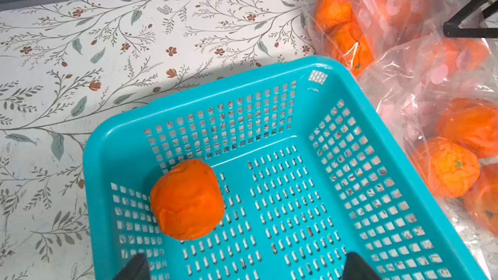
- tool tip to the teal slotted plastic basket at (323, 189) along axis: 19.3 centimeters
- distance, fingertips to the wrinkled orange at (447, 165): 31.5 centimeters
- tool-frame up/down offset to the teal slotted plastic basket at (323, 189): 13.9 centimeters down
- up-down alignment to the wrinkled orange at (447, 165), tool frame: 10.3 centimeters down
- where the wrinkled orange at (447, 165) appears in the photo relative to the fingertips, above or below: above
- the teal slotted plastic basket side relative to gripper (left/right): right
